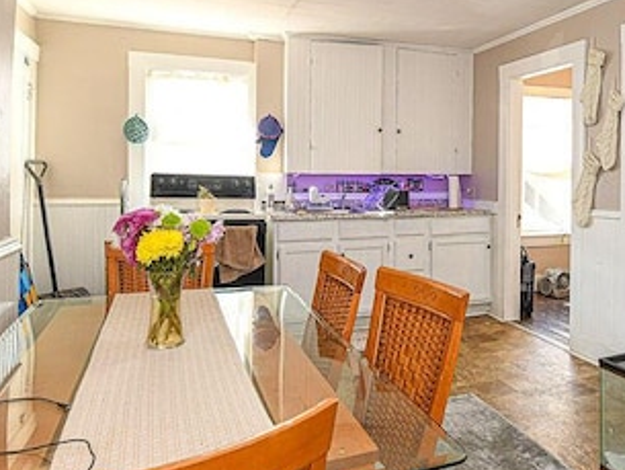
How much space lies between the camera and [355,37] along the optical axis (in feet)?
15.6

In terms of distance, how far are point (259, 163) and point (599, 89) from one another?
9.30 ft

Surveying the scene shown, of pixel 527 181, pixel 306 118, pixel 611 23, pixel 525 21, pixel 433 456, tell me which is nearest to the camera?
pixel 433 456

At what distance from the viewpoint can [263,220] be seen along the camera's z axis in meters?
4.51

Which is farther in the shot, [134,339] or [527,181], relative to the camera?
[527,181]

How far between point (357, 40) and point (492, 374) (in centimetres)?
295

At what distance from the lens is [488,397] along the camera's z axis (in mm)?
3199

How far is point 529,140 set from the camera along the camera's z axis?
5.75 meters

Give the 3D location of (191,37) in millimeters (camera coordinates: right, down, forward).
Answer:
(-973, -1650, 4800)

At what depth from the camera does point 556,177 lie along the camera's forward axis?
5.78 m

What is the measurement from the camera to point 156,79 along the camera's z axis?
477 cm

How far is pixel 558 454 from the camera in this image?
254 centimetres

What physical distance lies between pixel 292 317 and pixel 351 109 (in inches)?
122

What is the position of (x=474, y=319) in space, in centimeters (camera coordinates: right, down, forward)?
(142, 72, 484)

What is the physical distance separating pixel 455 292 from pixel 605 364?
133 centimetres

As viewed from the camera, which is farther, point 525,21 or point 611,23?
point 525,21

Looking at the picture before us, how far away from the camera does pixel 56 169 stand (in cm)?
469

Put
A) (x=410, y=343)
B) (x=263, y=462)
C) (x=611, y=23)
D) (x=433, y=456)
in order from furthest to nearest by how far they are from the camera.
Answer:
(x=611, y=23)
(x=410, y=343)
(x=433, y=456)
(x=263, y=462)

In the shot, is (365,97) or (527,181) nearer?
(365,97)

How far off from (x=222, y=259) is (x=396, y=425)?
10.1ft

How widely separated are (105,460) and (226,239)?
10.5 feet

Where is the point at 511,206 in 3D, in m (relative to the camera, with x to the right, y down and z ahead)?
(1.71, -0.25, 4.66)

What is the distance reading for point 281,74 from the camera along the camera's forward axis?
491 centimetres
